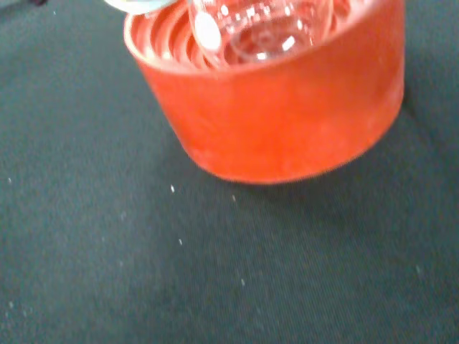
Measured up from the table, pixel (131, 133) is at 0.0 centimeters.
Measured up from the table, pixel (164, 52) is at 3.9 centimeters.
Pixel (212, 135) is 2.3 centimeters above the table.
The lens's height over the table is 11.4 centimeters.
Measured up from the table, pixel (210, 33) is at 4.3 centimeters.
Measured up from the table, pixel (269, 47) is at 3.2 centimeters.
